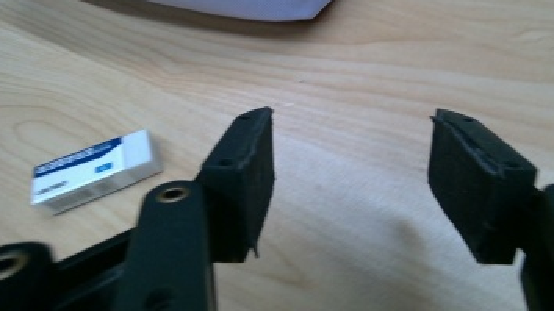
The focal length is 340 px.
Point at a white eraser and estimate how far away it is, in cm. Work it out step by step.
Position in the image: (110, 166)
Endpoints: (83, 148), (101, 195)
Size in the image = sqrt((101 - 83)^2 + (195 - 148)^2) = 50 px
Real size ≈ 2.0 cm
Distance = focal length * real size / size in the image = 340 * 2.0 / 50 = 13.6 cm
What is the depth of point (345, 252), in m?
0.12
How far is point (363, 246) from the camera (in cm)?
11.7
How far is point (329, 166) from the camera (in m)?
0.14
